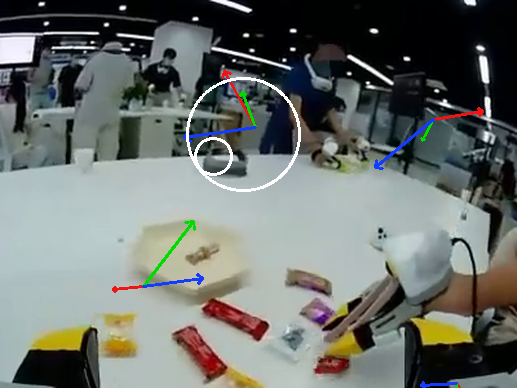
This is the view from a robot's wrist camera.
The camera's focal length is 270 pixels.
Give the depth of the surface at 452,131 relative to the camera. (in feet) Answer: roughly 16.0 feet
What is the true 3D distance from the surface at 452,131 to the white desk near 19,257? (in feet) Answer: roughly 22.1 feet
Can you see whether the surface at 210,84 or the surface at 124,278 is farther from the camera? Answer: the surface at 210,84
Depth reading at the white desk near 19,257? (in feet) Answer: roughly 1.2 feet
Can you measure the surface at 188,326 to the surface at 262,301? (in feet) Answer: roughly 0.4 feet
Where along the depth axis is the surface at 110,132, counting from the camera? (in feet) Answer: roughly 7.0 feet
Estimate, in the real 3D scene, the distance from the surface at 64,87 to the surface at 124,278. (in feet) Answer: roughly 15.7 feet
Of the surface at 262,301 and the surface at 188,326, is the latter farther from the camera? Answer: no
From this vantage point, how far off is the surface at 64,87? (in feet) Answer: roughly 11.5 feet
